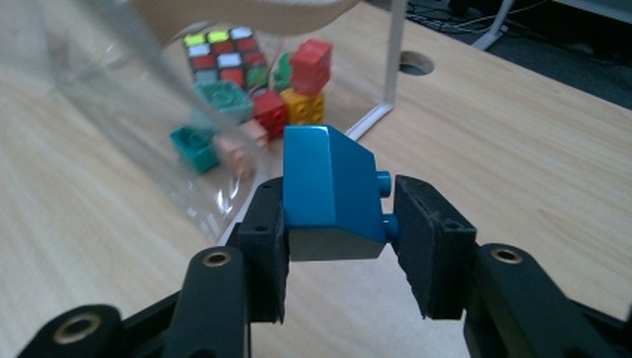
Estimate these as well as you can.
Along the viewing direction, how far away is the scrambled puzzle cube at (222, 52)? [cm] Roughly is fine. ~24 centimetres
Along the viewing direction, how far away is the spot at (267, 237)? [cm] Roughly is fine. ~7 centimetres
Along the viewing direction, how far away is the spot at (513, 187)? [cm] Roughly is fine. ~25 centimetres
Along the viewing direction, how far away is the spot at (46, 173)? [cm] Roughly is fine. ~24 centimetres
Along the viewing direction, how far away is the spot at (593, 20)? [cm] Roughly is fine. ~158 centimetres
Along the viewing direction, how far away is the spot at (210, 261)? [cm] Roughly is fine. ~7 centimetres
